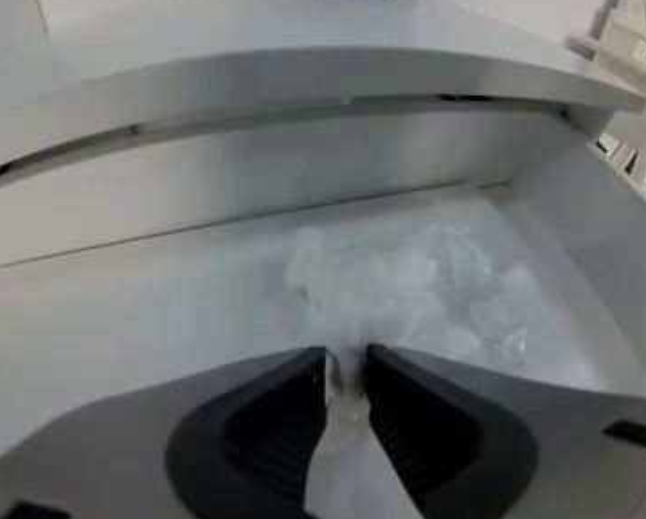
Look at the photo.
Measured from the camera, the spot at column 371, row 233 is 166 mm away.
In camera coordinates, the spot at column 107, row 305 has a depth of 134 mm.
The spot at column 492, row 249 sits 163 mm from the camera.
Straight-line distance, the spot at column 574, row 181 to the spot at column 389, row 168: 143 mm.
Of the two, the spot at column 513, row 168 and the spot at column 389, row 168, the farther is the spot at column 513, row 168.
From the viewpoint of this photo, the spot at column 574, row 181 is 147 mm away.
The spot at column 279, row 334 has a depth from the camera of 133 mm.
